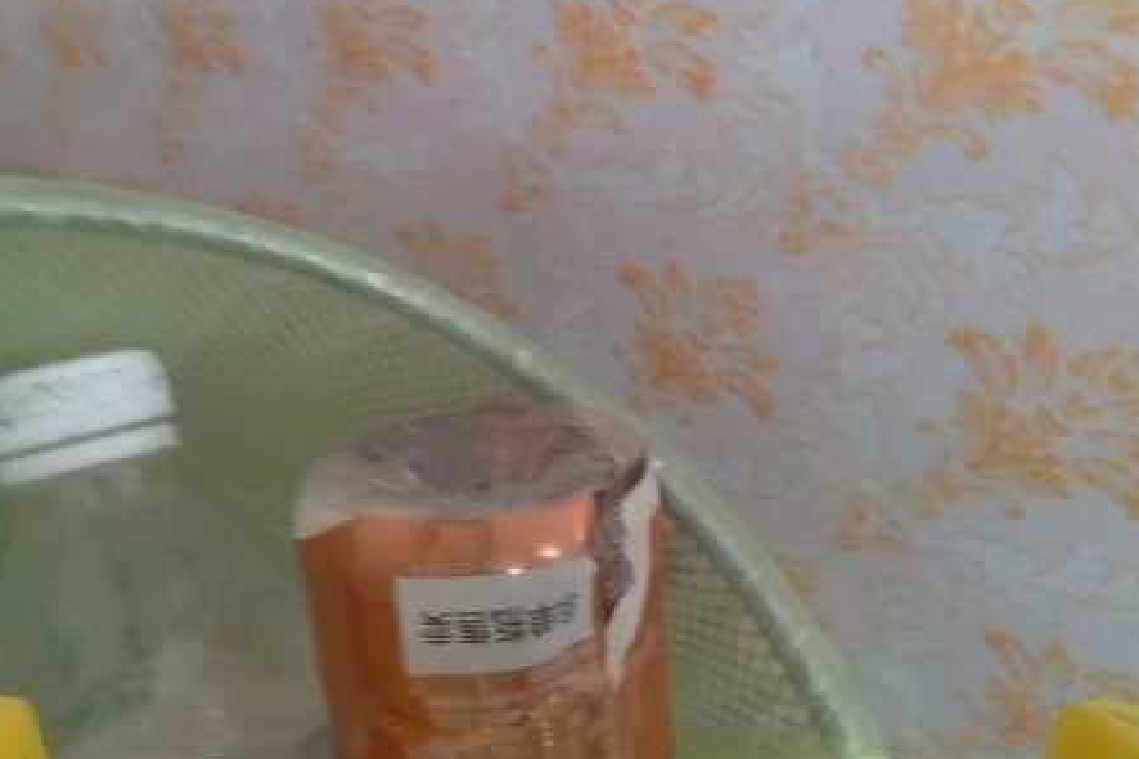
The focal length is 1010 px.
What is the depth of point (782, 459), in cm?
28.7
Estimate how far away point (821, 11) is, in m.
0.215
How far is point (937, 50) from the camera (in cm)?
20.4
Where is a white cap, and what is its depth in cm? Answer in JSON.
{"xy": [50, 420], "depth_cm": 16.4}
